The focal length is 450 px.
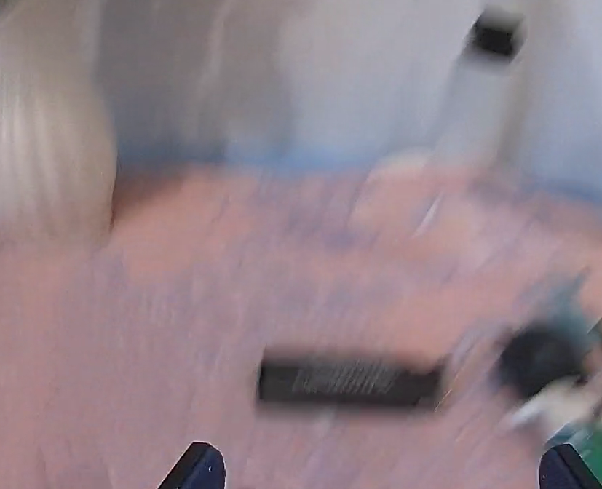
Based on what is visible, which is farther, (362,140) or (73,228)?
(362,140)

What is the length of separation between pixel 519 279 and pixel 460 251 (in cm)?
3.9

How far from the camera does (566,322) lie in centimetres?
18.9

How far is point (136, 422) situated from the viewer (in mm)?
170

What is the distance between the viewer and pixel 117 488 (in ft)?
0.47

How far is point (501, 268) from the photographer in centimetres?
23.9

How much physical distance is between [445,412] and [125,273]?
18.4 centimetres

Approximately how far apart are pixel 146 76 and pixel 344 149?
7.62 inches

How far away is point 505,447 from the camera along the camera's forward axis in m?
0.16

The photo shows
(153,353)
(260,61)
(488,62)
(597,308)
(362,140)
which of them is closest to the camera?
(153,353)

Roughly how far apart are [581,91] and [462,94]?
0.16 metres

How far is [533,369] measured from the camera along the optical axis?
0.551ft

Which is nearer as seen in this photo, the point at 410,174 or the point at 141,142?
the point at 410,174

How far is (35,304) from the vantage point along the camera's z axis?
8.79 inches

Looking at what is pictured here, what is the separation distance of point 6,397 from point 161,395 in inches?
3.30

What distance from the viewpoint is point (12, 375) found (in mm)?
185

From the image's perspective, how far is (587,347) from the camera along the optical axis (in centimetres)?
18.7

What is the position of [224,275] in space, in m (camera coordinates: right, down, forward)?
(-0.042, 0.016, 0.244)

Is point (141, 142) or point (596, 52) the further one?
point (141, 142)

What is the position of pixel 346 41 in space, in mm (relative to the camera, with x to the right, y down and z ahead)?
(30, -170, 343)

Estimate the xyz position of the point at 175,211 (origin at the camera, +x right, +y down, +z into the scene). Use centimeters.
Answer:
(-8.2, -2.3, 28.6)

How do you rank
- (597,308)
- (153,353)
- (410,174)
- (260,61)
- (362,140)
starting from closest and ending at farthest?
(153,353)
(597,308)
(410,174)
(260,61)
(362,140)

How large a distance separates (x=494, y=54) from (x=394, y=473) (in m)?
0.26
